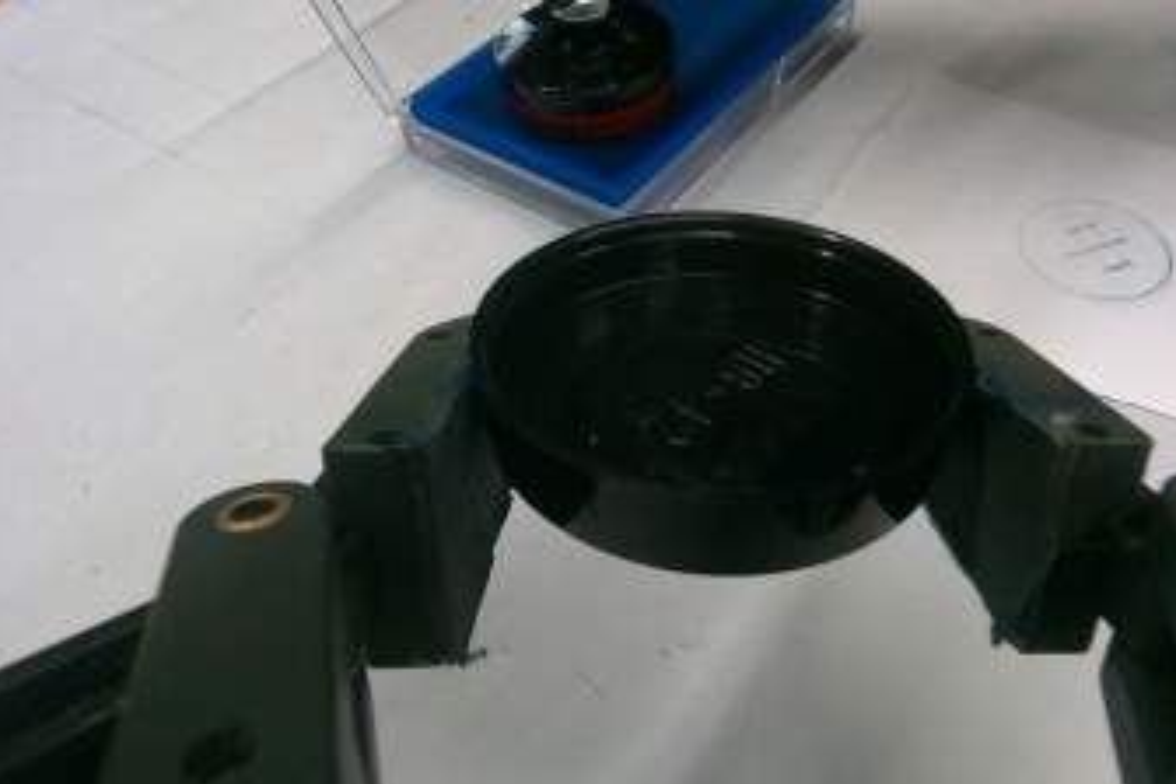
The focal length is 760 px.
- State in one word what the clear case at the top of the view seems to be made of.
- Plastic
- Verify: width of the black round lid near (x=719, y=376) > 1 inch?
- Yes
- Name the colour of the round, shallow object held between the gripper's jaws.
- Black
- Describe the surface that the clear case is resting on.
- A flat, white surface
